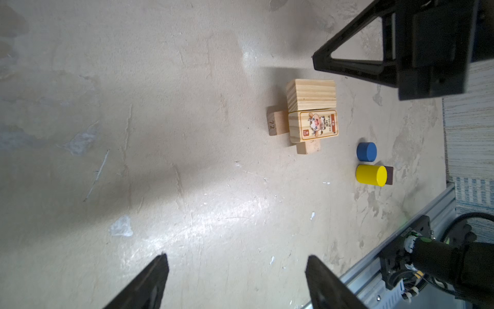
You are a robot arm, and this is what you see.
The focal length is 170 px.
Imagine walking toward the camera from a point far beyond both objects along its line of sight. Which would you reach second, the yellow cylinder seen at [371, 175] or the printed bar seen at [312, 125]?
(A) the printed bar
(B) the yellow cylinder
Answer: (A) the printed bar
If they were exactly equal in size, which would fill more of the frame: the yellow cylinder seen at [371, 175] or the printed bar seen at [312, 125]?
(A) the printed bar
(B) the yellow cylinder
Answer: (A) the printed bar
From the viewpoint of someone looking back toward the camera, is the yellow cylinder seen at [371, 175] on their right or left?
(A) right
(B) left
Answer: (B) left
